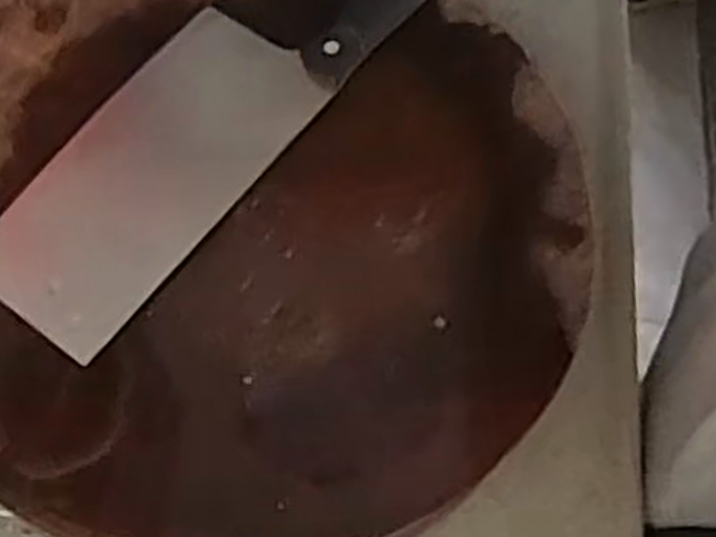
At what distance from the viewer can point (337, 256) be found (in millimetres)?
449

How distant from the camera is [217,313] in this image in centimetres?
42.8

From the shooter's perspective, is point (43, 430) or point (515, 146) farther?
point (515, 146)

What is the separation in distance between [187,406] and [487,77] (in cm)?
22.3

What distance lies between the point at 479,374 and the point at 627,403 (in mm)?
82

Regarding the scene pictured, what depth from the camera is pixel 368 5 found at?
49.2 centimetres

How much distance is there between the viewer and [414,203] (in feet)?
1.52

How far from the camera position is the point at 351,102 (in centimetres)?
48.0

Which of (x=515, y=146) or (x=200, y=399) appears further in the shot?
(x=515, y=146)

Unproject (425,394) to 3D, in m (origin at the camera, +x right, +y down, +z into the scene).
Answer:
(0.028, 0.054, 0.428)

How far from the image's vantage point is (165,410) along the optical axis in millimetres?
408

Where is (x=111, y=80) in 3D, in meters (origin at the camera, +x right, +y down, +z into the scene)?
(-0.121, -0.092, 0.470)

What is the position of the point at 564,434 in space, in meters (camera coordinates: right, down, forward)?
(0.091, 0.075, 0.462)

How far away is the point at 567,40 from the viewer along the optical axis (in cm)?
56.9

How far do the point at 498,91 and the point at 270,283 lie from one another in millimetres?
154

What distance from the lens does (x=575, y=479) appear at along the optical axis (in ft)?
1.50

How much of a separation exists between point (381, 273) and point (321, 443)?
83 mm

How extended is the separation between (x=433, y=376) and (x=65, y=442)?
159 mm

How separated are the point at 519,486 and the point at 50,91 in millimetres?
290

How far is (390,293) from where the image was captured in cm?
44.4
